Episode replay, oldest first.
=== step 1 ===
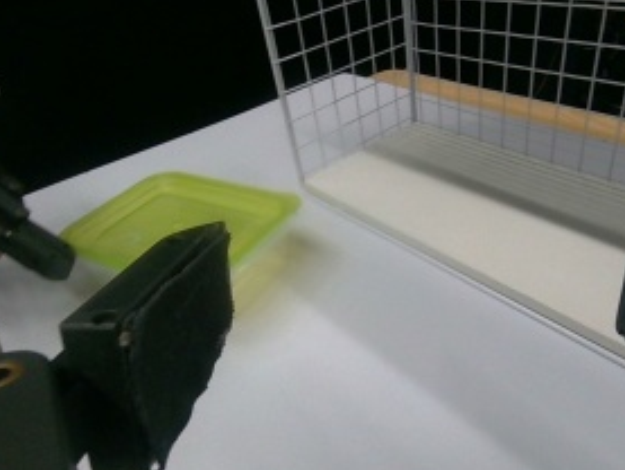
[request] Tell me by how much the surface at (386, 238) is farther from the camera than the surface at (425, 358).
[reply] 9.7 centimetres
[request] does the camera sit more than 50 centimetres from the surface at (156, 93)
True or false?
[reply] True
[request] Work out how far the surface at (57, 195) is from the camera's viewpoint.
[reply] 54.6 centimetres
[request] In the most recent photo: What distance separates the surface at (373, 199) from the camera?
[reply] 40.8 centimetres
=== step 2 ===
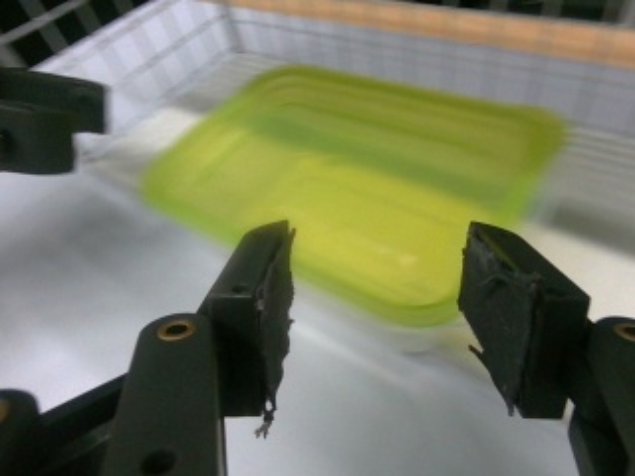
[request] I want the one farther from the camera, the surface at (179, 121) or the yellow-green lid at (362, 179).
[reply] The surface at (179, 121)
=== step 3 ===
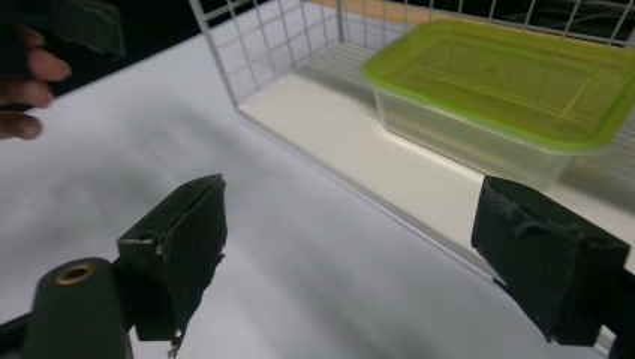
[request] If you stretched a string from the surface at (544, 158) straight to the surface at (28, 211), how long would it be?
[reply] 38.9 centimetres
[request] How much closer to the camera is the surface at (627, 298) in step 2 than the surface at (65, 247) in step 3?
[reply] 8.2 centimetres
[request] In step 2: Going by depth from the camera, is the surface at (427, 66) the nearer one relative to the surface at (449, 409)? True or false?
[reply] False
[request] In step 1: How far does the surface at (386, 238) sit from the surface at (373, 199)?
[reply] 4.1 centimetres
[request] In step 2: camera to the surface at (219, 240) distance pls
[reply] 24.5 centimetres
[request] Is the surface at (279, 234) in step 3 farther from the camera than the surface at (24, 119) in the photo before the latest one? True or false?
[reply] True
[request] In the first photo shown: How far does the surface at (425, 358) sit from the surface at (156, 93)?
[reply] 105.6 centimetres
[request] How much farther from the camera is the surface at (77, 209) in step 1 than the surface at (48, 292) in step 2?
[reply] 26.7 centimetres
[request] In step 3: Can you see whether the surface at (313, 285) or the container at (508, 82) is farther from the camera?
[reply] The container at (508, 82)
